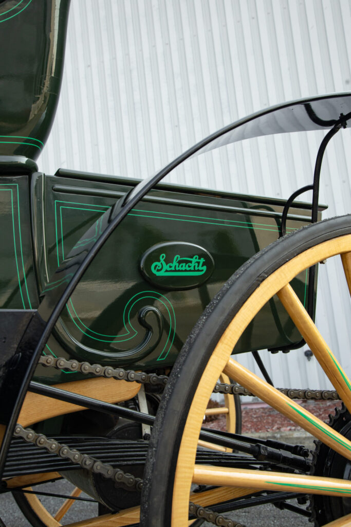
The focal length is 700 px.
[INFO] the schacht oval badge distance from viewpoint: 1.58 meters
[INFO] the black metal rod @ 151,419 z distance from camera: 1.46 meters
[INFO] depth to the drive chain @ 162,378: 1.55 meters
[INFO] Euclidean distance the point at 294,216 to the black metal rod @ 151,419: 0.63 meters
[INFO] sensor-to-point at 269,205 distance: 1.71 meters
